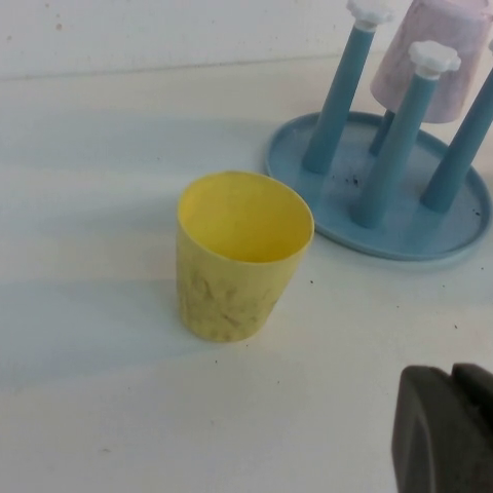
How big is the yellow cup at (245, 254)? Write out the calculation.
True span ≈ 10.5 cm
Edges: (245, 173), (245, 338)
Span in the image = 338 − 173 = 165 px
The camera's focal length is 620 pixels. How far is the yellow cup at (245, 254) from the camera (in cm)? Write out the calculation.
Depth = focal length × true span ÷ span in the image = 620 × 10.5 ÷ 165 = 39.5 cm
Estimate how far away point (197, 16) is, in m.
0.62
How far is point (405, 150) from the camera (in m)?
0.45
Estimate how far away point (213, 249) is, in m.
0.41
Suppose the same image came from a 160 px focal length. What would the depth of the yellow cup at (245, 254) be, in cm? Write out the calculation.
Depth = focal length × true span ÷ span in the image = 160 × 10.5 ÷ 165 = 10.2 cm
